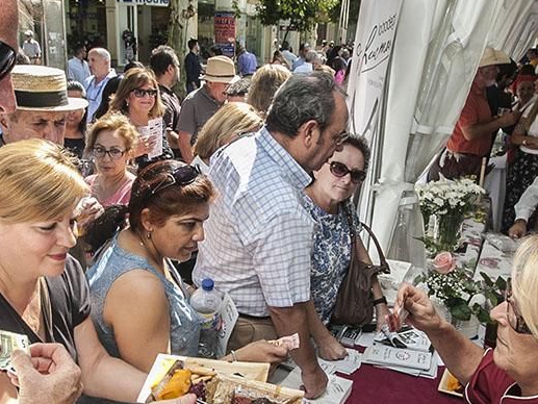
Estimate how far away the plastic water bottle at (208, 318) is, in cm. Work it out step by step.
Opposite edges: (205, 278), (205, 358)
Actual span ≈ 36.6 cm
Span in pixels = 358 - 278 = 80 px
Focal length ≈ 570 px
Depth = focal length × actual span / span in pixels = 570 × 36.6 / 80 = 260.8 cm
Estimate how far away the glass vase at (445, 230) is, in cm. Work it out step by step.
Opposite edges: (433, 211), (433, 254)
Actual span ≈ 25.7 cm
Span in pixels = 254 - 211 = 43 px
Depth = focal length × actual span / span in pixels = 570 × 25.7 / 43 = 340.7 cm
